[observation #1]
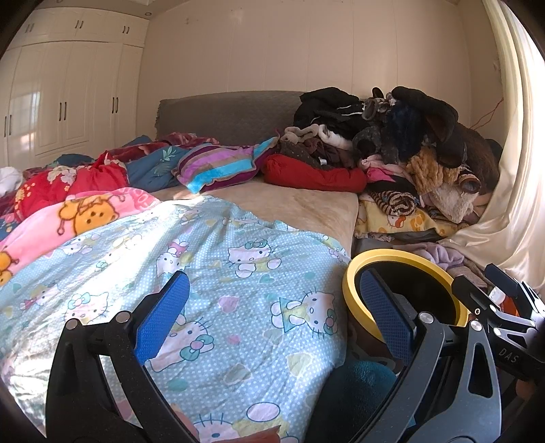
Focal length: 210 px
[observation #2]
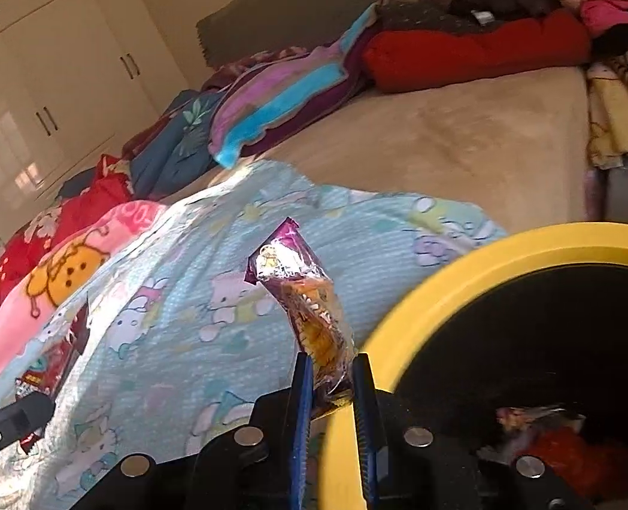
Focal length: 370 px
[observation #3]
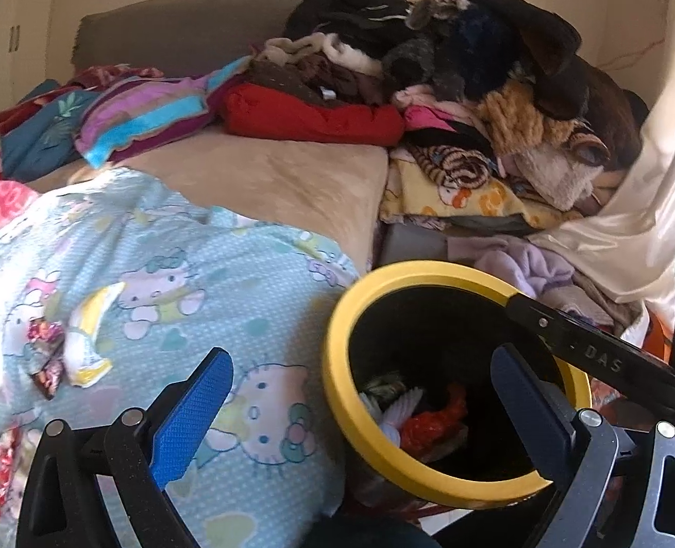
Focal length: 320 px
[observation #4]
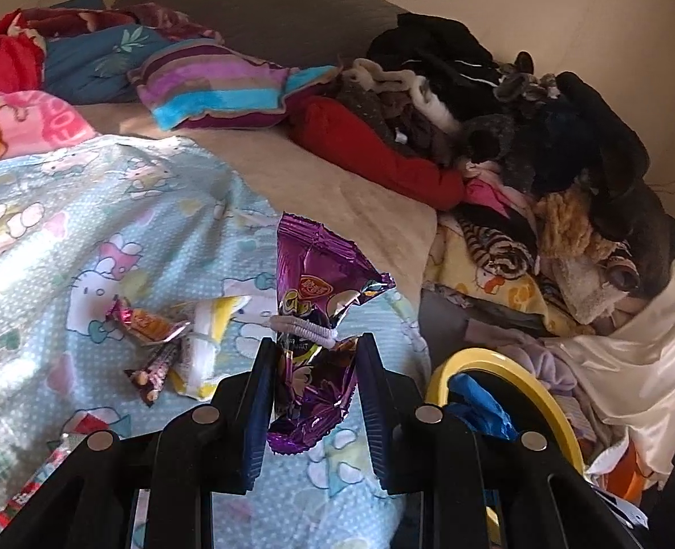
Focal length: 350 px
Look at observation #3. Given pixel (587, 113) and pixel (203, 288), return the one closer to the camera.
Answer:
pixel (203, 288)
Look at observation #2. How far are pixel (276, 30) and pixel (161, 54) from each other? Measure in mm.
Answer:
1589
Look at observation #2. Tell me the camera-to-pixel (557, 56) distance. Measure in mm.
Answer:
541
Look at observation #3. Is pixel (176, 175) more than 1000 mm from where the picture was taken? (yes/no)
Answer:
no
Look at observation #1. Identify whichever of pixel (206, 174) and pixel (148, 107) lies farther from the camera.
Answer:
pixel (148, 107)
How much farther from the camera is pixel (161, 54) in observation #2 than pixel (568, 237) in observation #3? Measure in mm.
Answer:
1923
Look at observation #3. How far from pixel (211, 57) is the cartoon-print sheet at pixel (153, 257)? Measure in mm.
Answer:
1368
